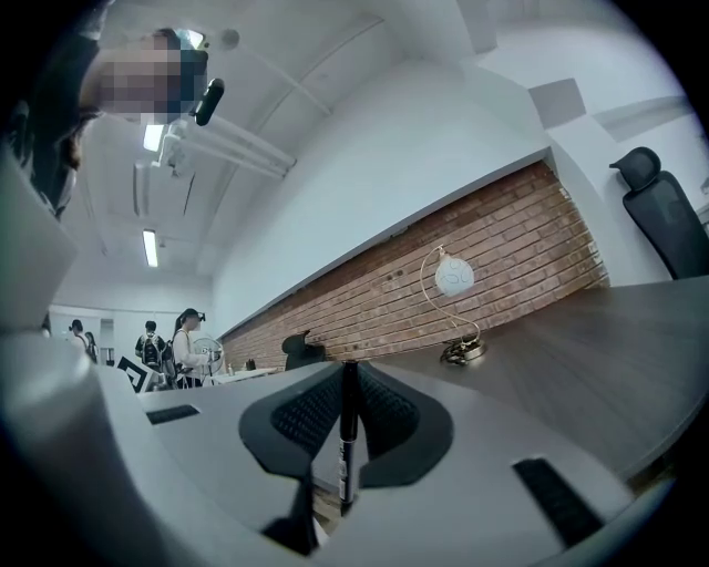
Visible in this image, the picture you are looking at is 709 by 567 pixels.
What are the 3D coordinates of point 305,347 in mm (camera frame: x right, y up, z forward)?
(-344, -473, 1109)

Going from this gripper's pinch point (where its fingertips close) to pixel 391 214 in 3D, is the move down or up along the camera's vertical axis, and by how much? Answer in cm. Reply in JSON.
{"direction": "up", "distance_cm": 42.4}

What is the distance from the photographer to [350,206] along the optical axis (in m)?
1.068

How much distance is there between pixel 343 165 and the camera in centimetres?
115.0

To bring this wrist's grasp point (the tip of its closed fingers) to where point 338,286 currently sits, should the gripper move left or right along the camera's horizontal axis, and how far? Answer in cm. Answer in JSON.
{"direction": "left", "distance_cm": 10.9}

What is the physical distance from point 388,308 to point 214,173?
2.810 m

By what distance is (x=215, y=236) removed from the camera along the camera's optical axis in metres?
2.601

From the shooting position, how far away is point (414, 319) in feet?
2.927

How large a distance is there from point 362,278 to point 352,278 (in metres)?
0.083

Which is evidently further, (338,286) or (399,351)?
(338,286)

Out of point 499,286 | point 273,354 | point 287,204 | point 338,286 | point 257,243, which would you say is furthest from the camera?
point 257,243

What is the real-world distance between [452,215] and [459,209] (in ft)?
0.162

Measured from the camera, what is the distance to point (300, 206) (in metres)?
1.418

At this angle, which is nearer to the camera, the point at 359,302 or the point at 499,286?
the point at 499,286

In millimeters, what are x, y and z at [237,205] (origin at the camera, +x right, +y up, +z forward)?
(-1834, 1183, 2197)

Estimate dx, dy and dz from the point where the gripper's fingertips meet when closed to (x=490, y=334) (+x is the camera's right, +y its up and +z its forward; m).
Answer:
(0.592, -0.182, 0.476)

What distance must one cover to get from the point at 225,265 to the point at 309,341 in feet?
8.939

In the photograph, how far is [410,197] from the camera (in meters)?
0.829

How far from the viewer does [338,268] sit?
1.254 meters

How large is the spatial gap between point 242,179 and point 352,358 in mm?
2574

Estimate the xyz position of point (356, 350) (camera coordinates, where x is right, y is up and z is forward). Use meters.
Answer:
(0.015, -0.481, 1.093)

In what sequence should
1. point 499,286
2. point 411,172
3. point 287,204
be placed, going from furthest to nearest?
point 287,204
point 411,172
point 499,286

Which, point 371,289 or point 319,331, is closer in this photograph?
point 371,289

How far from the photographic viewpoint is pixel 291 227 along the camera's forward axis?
1.461 metres

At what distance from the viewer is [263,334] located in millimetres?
1914

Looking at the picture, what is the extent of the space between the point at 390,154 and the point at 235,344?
3.554 meters

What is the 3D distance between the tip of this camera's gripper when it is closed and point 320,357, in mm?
1098
